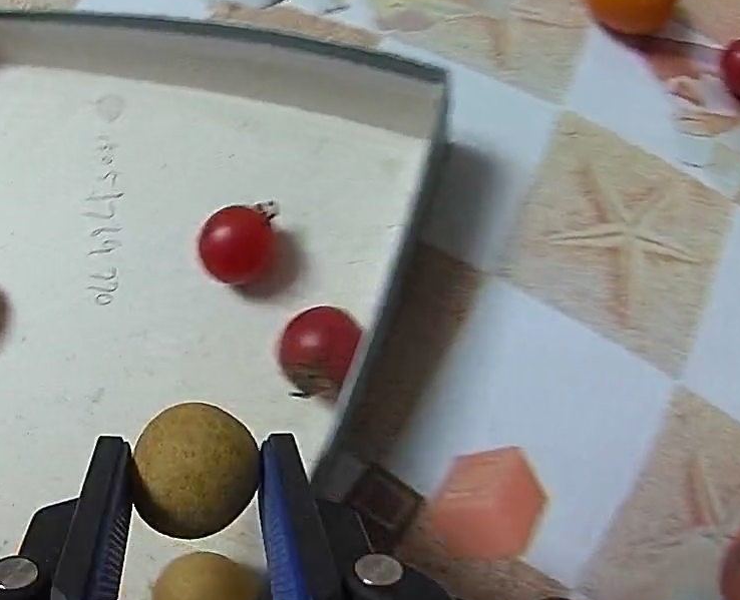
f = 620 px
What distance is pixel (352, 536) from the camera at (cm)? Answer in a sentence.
The depth is 9.3 centimeters.
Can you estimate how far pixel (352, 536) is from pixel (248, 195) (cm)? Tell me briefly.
Somewhere around 12.2 centimeters.
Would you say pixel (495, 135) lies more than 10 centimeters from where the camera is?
yes
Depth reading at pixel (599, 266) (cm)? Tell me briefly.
Depth: 17.7 centimeters.
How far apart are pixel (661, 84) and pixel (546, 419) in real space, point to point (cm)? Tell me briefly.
About 12.2 centimeters apart.
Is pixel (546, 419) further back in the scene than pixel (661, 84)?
no
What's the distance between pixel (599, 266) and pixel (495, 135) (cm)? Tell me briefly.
Around 5.2 centimeters.
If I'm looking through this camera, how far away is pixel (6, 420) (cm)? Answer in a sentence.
It's 16.9 centimeters away.
